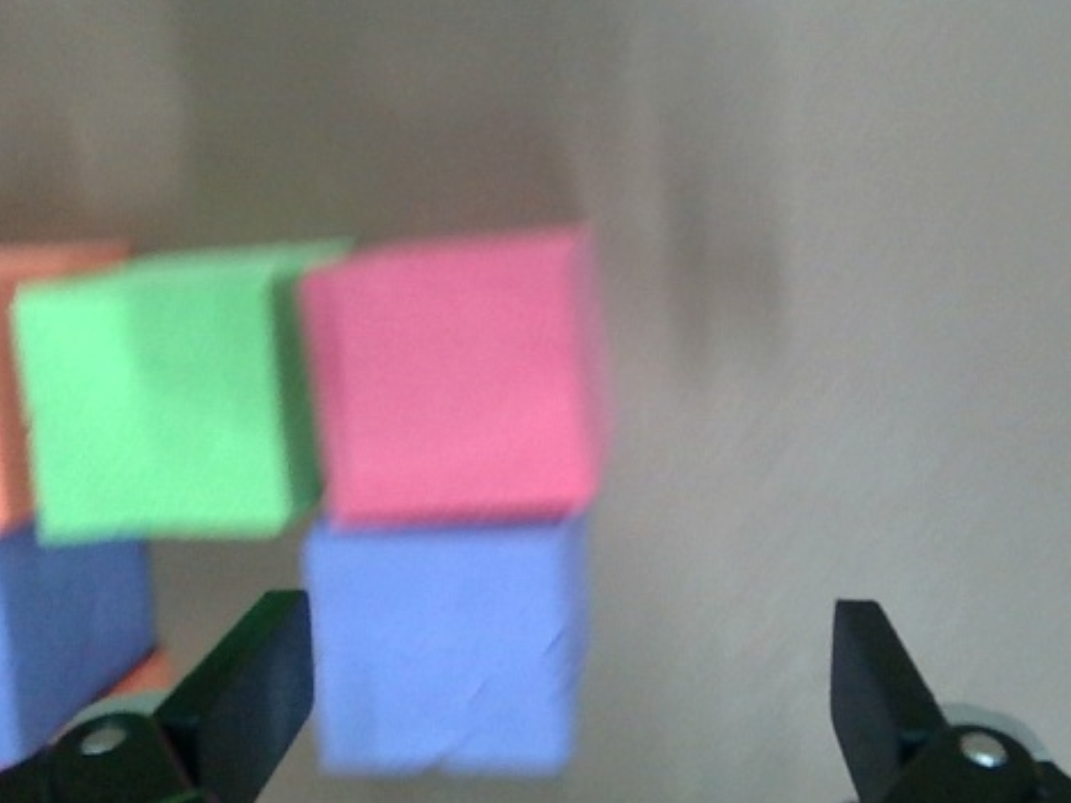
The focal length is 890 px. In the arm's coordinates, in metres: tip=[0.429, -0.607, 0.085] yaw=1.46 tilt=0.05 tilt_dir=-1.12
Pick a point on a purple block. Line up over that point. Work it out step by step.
Purple block: at (449, 641)
Going straight down, the gripper lands at: (608, 486)
Offset right in the picture ≈ -0.031 m
Offset up in the picture ≈ -0.014 m
Picture right, in the arm's axes = (cos(yaw), sin(yaw)) = (cos(1.46), sin(1.46)) = (0.111, 0.994)
Picture up, in the arm's axes = (-sin(yaw), cos(yaw)) = (-0.994, 0.111)
Move = offset right × picture right + offset up × picture up = -0.031 × (0.111, 0.994) + (-0.014) × (-0.994, 0.111) = (0.010, -0.032) m
Target = tip + move = (0.429, -0.607) + (0.010, -0.032) = (0.439, -0.639) m
Length of the move = √(0.010² + (-0.032)²) = 0.034 m
Already lined up (within 0.02 m)? 0.034 ≥ 0.02, so no
